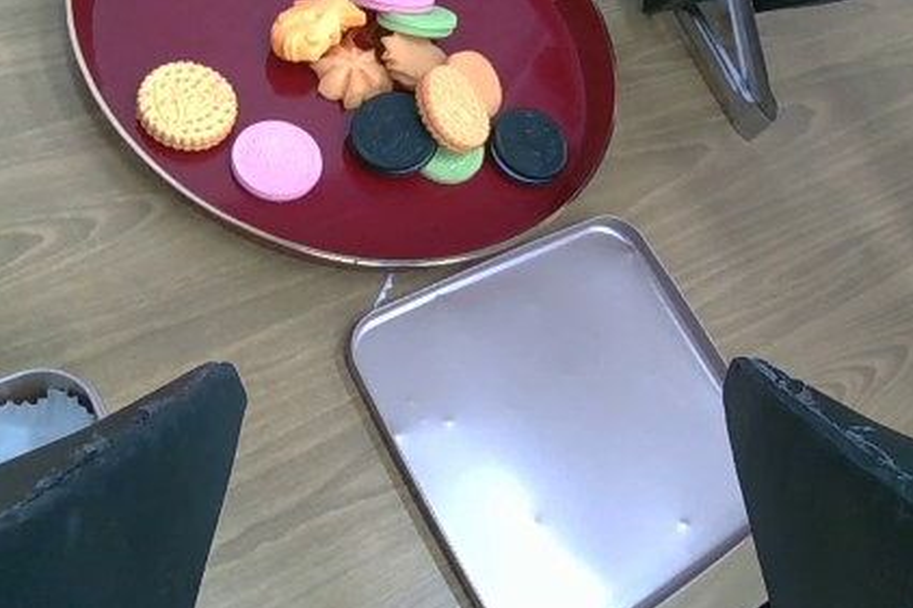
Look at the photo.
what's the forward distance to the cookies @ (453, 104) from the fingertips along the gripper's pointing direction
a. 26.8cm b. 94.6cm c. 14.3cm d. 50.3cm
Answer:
a
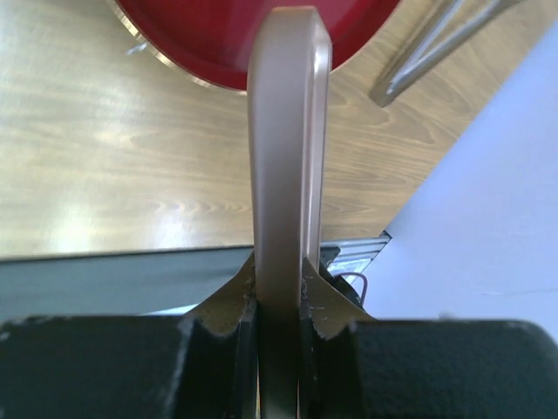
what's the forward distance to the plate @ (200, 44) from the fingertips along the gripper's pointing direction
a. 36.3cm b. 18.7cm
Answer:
b
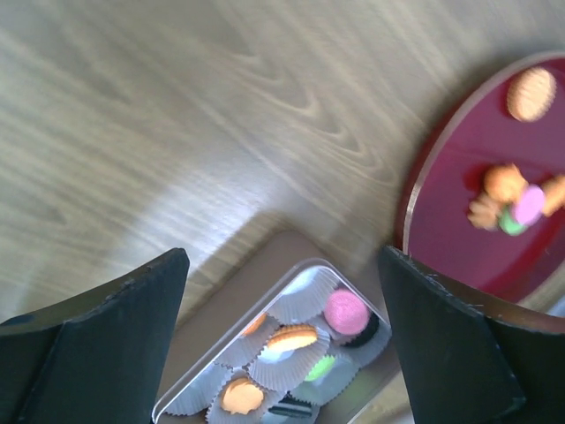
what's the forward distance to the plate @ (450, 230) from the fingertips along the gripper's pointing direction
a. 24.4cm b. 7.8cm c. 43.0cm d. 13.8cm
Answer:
d
